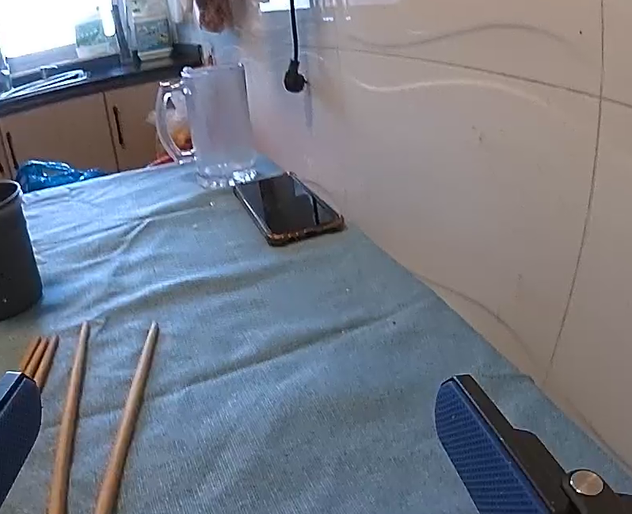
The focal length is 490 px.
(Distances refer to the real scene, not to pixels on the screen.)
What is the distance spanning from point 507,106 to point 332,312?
0.840 feet

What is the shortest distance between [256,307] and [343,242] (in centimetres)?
12.5

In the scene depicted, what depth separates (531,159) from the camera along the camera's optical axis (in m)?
0.414

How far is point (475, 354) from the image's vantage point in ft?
1.015

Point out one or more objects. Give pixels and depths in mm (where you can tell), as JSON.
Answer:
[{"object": "dark flat smartphone", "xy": [289, 209], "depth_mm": 511}, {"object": "clear glass handled pitcher", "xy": [220, 126]}, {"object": "wall", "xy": [604, 86], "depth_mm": 315}, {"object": "pale green cloth-covered table", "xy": [327, 443], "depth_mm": 251}]

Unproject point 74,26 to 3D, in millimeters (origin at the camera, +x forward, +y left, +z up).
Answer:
(1748, 1019, 1004)

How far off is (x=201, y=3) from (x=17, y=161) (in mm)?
817

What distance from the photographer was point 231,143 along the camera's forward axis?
0.597m

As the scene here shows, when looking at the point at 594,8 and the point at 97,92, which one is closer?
the point at 594,8

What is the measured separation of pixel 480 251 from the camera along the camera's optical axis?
0.517 meters

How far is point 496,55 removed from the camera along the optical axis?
16.19 inches

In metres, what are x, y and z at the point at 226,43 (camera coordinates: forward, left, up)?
(1.173, 0.220, 0.559)

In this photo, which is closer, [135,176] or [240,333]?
[240,333]

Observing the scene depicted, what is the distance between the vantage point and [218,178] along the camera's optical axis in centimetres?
61.2

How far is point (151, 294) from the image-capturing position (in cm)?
38.5

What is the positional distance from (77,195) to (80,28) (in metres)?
1.570

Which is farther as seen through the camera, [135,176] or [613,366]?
[135,176]

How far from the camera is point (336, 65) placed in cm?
70.1
